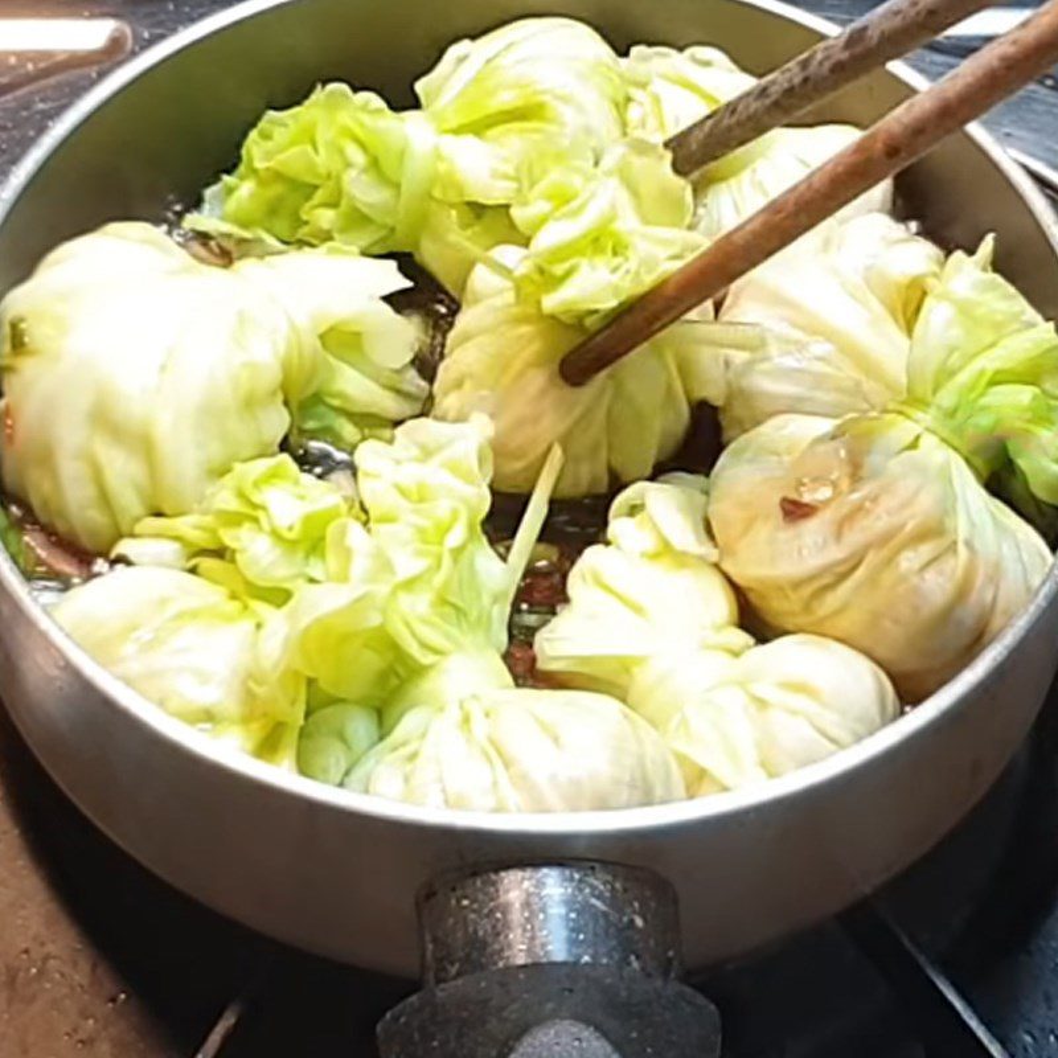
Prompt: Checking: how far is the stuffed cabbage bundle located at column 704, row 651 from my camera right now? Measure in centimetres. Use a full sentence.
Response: From the viewpoint of this photo, the stuffed cabbage bundle located at column 704, row 651 is 69.1 centimetres away.

